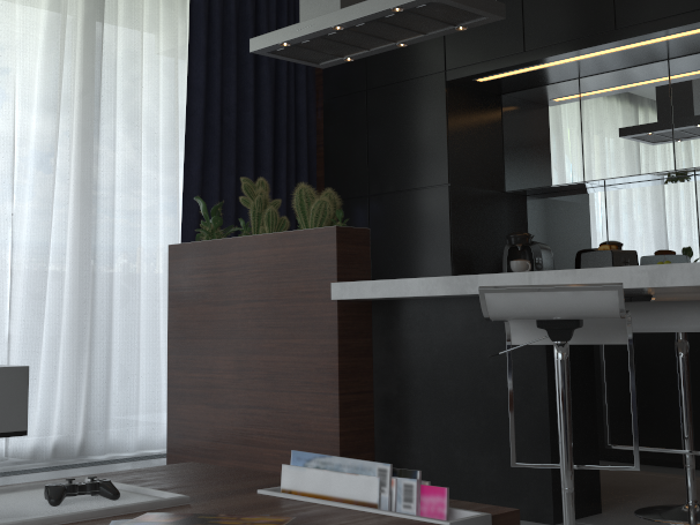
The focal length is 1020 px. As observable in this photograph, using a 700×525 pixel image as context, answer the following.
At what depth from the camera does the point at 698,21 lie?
14.2 ft

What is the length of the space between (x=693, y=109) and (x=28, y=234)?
319 cm

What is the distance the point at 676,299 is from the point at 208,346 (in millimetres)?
1803

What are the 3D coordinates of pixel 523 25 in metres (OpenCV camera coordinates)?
(0.85, -1.16, 4.96)

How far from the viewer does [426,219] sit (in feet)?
17.6

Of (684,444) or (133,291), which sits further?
(133,291)

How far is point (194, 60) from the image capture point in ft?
17.6

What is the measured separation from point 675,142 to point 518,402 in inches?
84.8

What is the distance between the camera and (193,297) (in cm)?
424

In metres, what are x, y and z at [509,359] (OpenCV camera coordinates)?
(0.49, 0.29, 3.15)

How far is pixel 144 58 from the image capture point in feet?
17.2

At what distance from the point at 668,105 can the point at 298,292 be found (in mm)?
2245

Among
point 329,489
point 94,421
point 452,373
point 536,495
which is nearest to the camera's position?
point 329,489

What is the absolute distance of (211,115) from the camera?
17.8ft

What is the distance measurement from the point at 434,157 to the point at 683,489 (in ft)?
7.11

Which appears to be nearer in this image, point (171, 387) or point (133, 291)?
point (171, 387)

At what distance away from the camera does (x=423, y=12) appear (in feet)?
12.7

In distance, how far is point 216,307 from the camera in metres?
4.13

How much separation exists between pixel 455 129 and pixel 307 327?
1.97 metres

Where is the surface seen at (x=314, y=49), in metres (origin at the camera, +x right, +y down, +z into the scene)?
(-0.15, -0.93, 4.38)

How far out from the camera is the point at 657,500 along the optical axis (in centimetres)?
363

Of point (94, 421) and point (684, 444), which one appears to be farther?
point (94, 421)

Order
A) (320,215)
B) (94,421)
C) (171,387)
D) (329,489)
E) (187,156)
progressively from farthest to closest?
(187,156), (94,421), (171,387), (320,215), (329,489)
